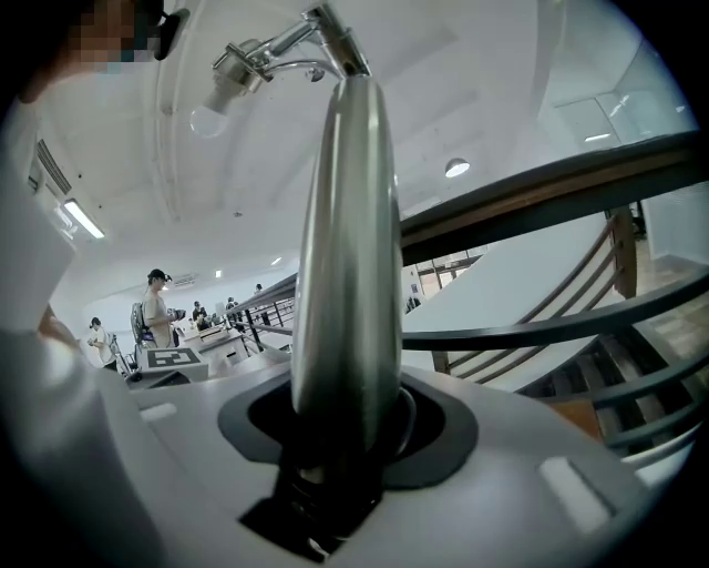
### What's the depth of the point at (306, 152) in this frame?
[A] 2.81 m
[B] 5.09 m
A

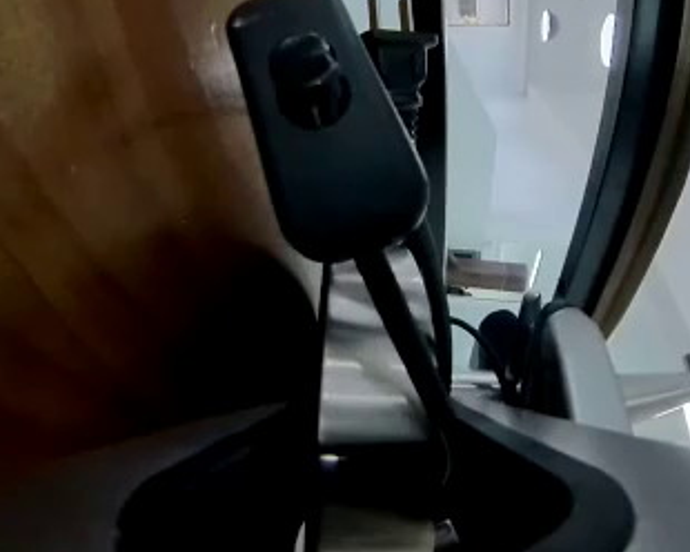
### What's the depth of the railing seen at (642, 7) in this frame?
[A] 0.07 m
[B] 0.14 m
B

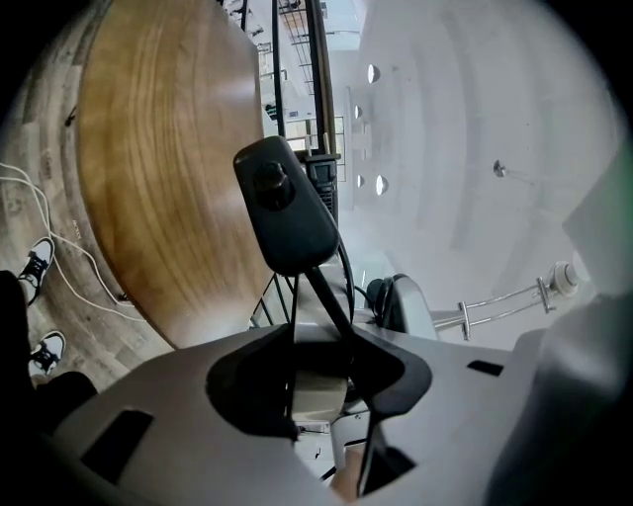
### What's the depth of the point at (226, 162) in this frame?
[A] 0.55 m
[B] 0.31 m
B

